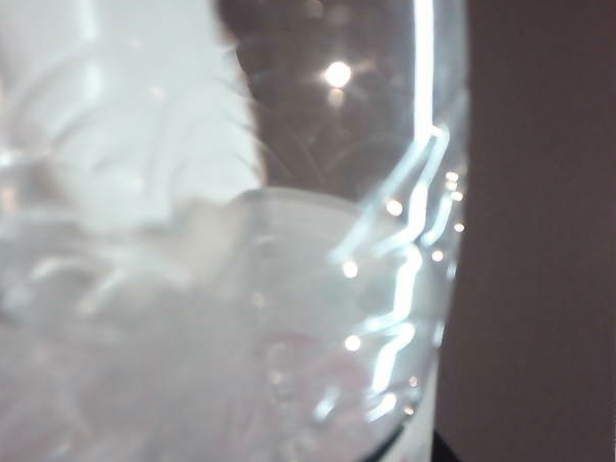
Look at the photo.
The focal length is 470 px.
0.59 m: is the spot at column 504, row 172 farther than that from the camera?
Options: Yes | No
No
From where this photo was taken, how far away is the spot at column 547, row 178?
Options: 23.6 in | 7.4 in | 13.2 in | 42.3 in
13.2 in
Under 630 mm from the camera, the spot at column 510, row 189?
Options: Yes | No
Yes
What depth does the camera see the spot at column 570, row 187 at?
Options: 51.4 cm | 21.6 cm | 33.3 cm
33.3 cm
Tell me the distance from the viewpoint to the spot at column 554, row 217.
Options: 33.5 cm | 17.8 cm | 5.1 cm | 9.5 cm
33.5 cm
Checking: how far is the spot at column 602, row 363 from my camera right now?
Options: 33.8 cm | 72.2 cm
33.8 cm
